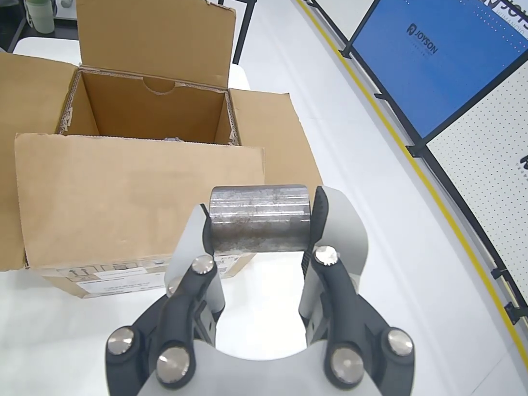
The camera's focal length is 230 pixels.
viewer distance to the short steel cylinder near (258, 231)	11.3 cm
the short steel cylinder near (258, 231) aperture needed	3.4 cm
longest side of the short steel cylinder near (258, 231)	5.0 cm
